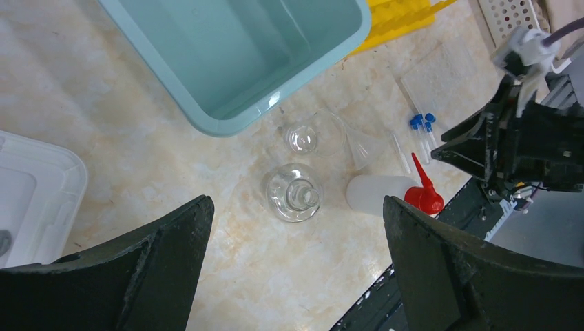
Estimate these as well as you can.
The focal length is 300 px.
Sliding the white lid near (43, 172) straight sideways out of the frame, which way is the shorter trip, left or right? Answer: left
If the image centre were the origin and the x-axis pointed left, would the white lid near (43, 172)'s x value be positive or negative? Answer: positive
